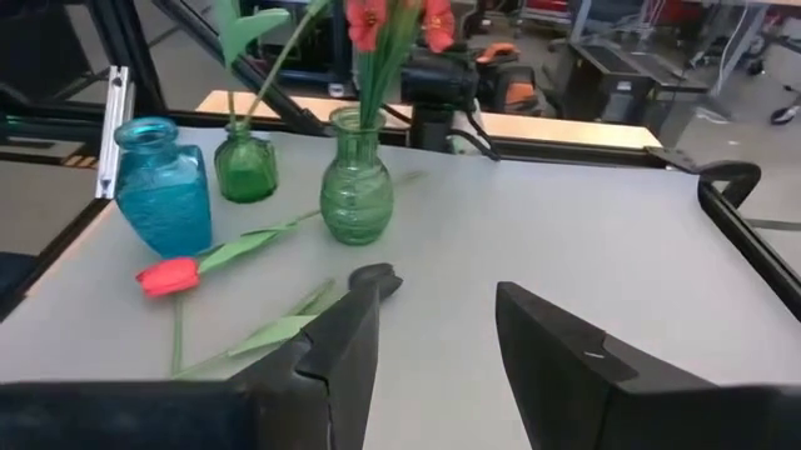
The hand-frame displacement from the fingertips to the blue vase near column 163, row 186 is 8 inches to the left, 1 inch down and 9 inches forward.
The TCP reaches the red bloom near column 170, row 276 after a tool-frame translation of 8 inches to the left, 4 inches down and 8 inches forward.
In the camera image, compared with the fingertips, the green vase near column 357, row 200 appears higher.
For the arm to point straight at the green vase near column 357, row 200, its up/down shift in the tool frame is 2 inches down.
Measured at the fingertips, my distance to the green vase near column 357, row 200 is 11 inches.
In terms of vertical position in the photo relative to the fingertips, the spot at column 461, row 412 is further down.
